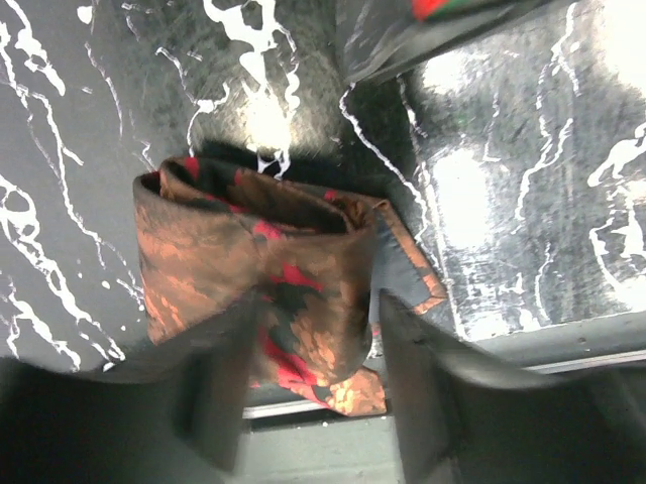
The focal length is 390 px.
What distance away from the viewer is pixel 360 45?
4.58 inches

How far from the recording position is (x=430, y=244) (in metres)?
0.180

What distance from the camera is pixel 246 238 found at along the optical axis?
13.2 centimetres

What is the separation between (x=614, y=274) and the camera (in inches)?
6.89

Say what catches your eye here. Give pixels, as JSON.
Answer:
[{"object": "tie", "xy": [252, 261]}]

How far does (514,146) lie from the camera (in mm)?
157

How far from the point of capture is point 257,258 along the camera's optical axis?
0.133m

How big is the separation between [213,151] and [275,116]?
0.108 ft

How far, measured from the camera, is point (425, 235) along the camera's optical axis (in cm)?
17.9

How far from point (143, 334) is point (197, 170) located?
123 millimetres

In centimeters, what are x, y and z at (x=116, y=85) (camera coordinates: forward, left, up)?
(16.8, 8.9, 6.9)

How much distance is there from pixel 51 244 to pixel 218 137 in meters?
0.118

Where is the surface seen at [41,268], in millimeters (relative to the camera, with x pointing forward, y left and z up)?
(219, 159, -13)

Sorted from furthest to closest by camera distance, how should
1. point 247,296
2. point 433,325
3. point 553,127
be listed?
point 553,127 > point 247,296 > point 433,325

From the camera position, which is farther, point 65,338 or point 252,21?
point 65,338

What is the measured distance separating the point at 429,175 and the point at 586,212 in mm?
68

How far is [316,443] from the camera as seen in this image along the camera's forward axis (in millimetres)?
250

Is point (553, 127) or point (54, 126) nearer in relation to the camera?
point (553, 127)
